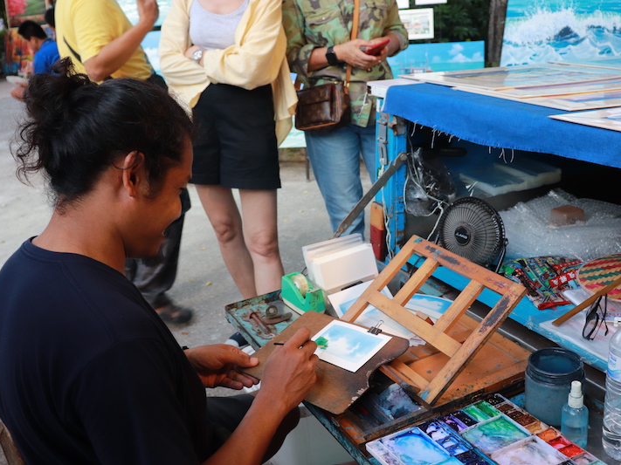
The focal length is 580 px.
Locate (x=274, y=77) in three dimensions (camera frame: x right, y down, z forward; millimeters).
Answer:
(-147, -638, 2392)

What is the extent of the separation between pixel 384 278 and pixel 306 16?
147cm

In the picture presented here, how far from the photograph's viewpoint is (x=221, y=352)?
1.44 m

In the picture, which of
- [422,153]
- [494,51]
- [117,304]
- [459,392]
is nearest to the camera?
[117,304]

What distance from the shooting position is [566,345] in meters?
1.46

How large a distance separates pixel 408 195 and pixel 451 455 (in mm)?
1145

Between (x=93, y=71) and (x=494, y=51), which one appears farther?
(x=494, y=51)

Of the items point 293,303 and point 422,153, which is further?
point 422,153

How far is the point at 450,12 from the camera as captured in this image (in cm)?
505

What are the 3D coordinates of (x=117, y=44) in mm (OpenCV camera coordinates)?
(-849, -826, 2566)

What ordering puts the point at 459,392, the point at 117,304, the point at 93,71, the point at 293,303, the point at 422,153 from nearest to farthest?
the point at 117,304, the point at 459,392, the point at 293,303, the point at 422,153, the point at 93,71

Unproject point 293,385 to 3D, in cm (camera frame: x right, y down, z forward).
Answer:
(-4, 32, 123)

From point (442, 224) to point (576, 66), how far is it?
0.94 metres

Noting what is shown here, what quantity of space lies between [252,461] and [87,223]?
1.81 ft

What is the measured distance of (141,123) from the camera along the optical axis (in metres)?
1.04

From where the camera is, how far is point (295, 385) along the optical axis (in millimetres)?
1235

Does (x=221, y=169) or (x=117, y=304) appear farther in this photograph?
(x=221, y=169)

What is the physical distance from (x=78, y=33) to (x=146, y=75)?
0.37 metres

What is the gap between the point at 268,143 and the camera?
2.48 m

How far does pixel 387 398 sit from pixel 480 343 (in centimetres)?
25

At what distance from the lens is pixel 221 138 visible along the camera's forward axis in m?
2.48

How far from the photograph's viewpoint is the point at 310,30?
259cm

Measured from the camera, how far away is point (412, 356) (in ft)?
4.60
